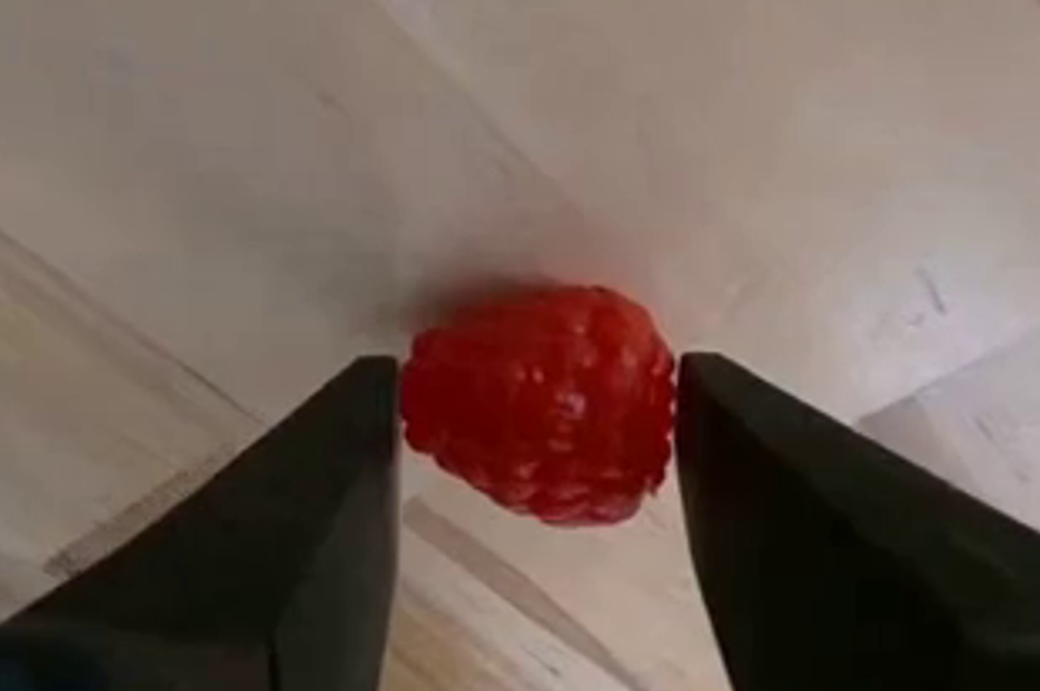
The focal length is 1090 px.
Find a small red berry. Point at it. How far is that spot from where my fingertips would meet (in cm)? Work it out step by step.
Where the fingertips would meet: at (553, 399), depth ≈ 10.9 cm
Small red berry: at (538, 404), depth ≈ 10.3 cm
Ahead = object depth - fingertip depth = 10.3 - 10.9 = -0.6 cm
Right of the fingertips ≈ -0.2 cm
Down from the fingertips ≈ -0.1 cm
Total distance = √(ahead² + right² + down²) = √((-0.6)² + (-0.2)² + (-0.1)²) = 0.6 cm
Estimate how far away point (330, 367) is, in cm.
12.0
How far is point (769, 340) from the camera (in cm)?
11.6
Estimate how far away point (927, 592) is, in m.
0.061
